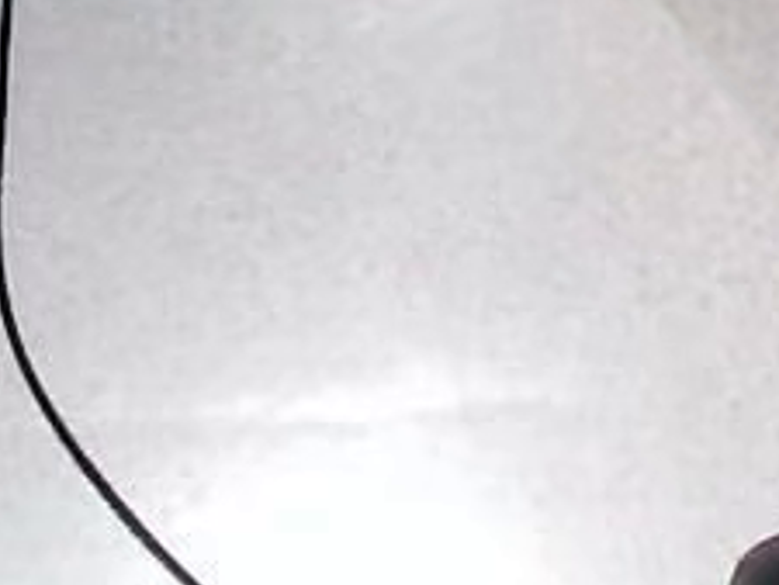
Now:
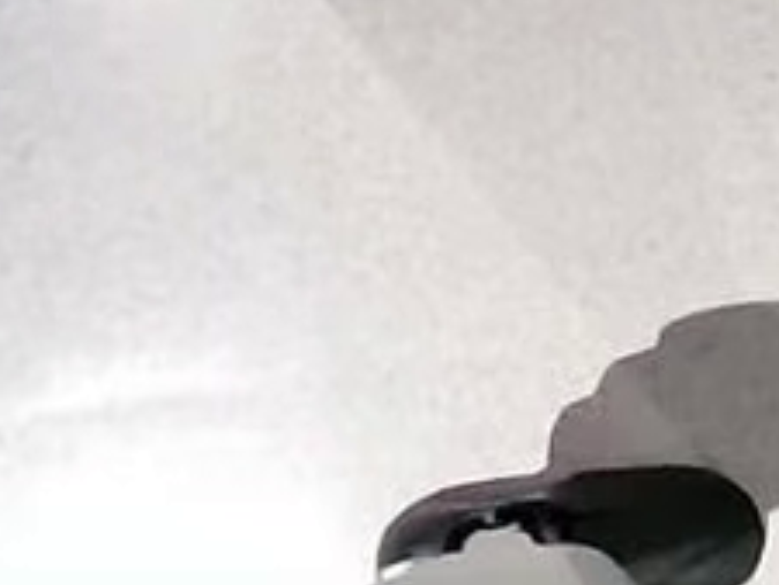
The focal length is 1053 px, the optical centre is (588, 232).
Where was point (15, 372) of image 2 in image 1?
[378, 369]
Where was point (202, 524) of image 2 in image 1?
[551, 536]
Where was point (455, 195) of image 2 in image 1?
out of view
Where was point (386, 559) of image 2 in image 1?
out of view
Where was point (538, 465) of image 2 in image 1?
out of view
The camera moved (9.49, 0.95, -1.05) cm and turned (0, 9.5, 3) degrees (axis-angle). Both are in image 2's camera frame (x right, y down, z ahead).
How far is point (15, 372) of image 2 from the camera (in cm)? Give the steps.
Match in image 1: (378, 369)
Lens distortion: too large to triangulate
Depth ~ 54.8 cm
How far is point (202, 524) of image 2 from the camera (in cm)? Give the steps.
Match in image 1: (551, 536)
Lens distortion: small
Without the rotation = (551, 536) rotated by (0, -9.5, -3) degrees = (390, 548)
Disparity in x = 390 - 202 = 188 px
Pixels from centre = 390 - 588 = -198 px
Depth = (focal length * move right - pixels from centre * move ahead) / disparity = (1053 * 9.49 - (-198) * (-1.05)) / 188 = (9992.97 - 207.9) / 188 = 9785.07 / 188 = 52.0 cm
